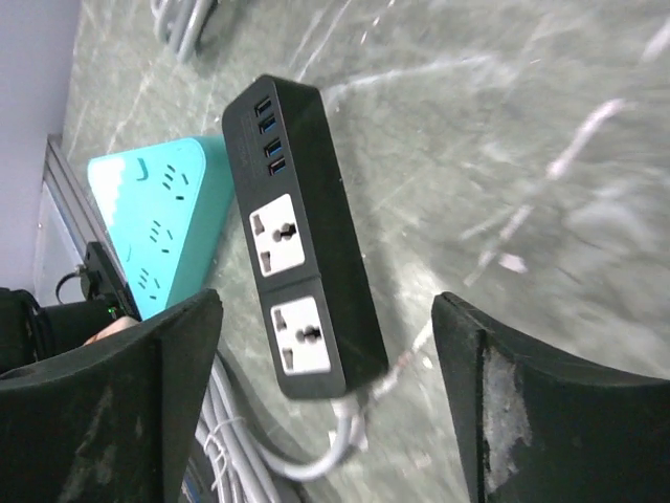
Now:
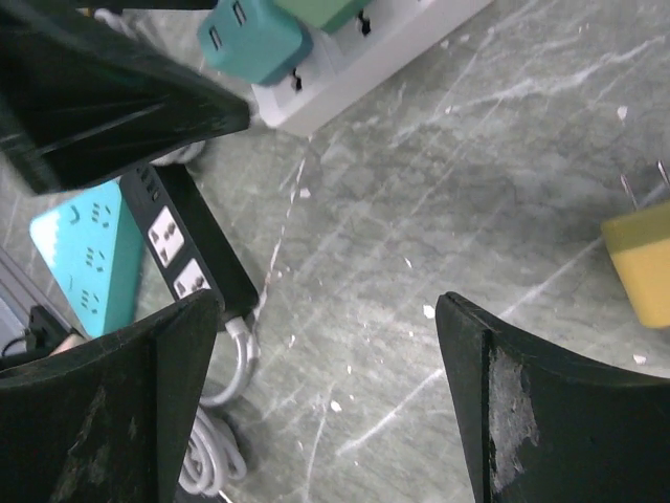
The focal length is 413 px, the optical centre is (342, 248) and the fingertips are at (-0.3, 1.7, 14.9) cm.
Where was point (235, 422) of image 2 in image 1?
[310, 502]
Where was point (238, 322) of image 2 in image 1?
[347, 403]
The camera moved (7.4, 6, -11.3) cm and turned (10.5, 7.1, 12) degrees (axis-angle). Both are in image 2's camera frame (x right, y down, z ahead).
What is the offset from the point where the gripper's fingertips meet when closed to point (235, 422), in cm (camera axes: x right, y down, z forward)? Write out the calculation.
Match in image 1: (310, 502)
Lens distortion: small
Without the rotation = (310, 502) rotated by (-10.5, -7.1, -12) degrees = (321, 631)
Shift in y = 631 − 422 = 209 px
Pixels from centre = 631 − 248 = 383 px
Depth = (focal length × move down − pixels from centre × move ahead) ÷ shift = (413 × 6 − 383 × (-11.3)) ÷ 209 = (2478 − (-4327.9)) ÷ 209 = 6805.9 ÷ 209 = 32.6 cm
Right of the camera ≈ -8.6 cm
Down from the camera ≈ 13.9 cm
Offset = (right, down, depth) − fingertips = (-8.6, 13.9, 32.6) − (-0.3, 1.7, 14.9) = (-8.3, 12.2, 17.7) cm
Between the fingers? no
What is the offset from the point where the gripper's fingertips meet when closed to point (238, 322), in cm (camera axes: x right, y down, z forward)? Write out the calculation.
Match in image 1: (347, 403)
Lens distortion: small
Without the rotation = (347, 403) rotated by (-10.5, -7.1, -12) degrees = (338, 497)
Shift in y = 497 − 322 = 175 px
Pixels from centre = 497 − 248 = 249 px
Depth = (focal length × move down − pixels from centre × move ahead) ÷ shift = (413 × 6 − 249 × (-11.3)) ÷ 175 = (2478 − (-2813.7)) ÷ 175 = 5291.7 ÷ 175 = 30.2 cm
Right of the camera = (x − centre x) × depth ÷ focal length = (238 − 342) × 30.2 ÷ 413 = -7.6 cm
Down from the camera = (y − centre y) × depth ÷ focal length = (322 − 248) × 30.2 ÷ 413 = 5.4 cm
Offset = (right, down, depth) − fingertips = (-7.6, 5.4, 30.2) − (-0.3, 1.7, 14.9) = (-7.3, 3.7, 15.3) cm
Between the fingers? no
